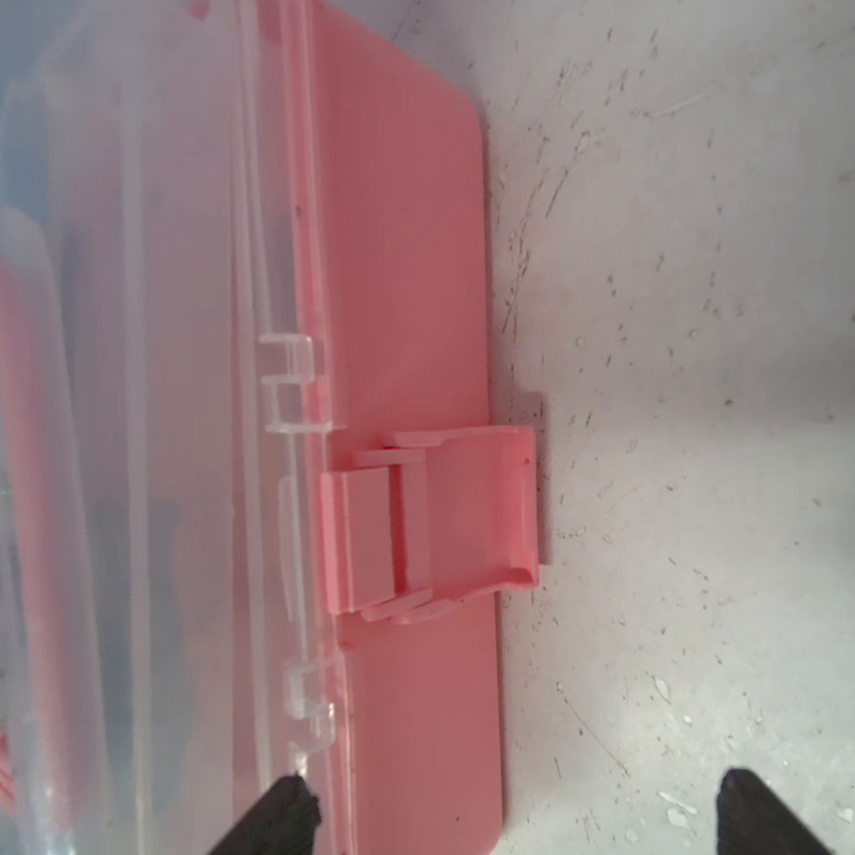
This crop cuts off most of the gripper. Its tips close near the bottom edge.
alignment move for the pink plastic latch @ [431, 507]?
left: 2.3 cm, up: 1.1 cm

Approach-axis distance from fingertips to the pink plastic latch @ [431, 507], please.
7.6 cm

